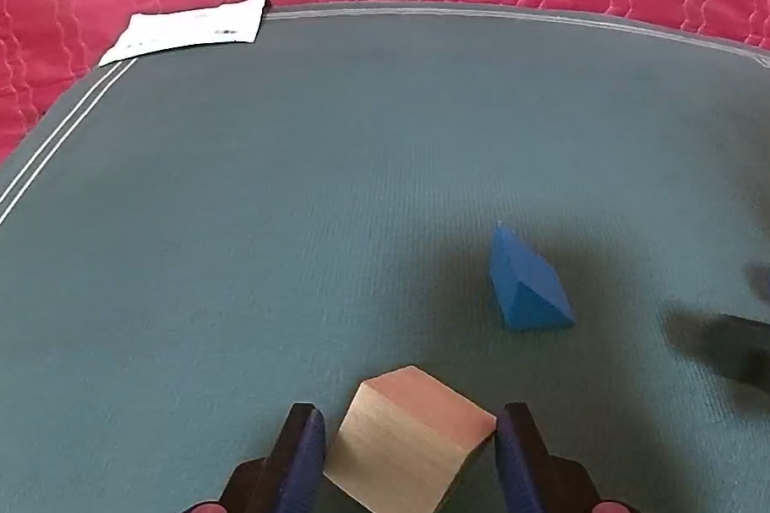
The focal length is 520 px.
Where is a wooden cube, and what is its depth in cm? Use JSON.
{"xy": [408, 450], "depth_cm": 11.1}
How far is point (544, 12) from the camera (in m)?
0.46
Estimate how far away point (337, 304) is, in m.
0.19
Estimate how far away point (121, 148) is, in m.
0.27
